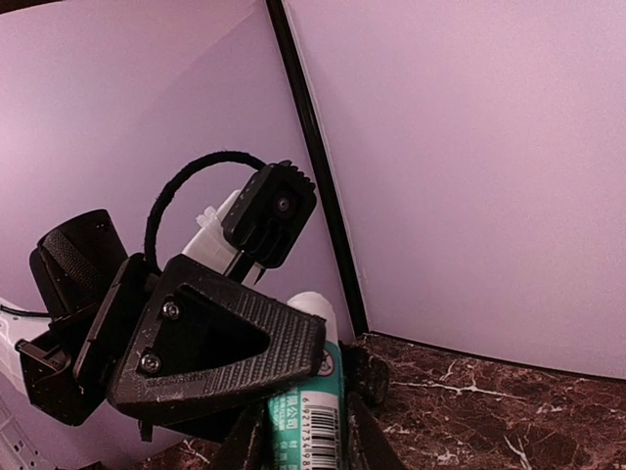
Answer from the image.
<question>Estimate the straight-line distance from the gripper tips to the white-capped teal glue stick.</question>
<answer>0.016 metres</answer>
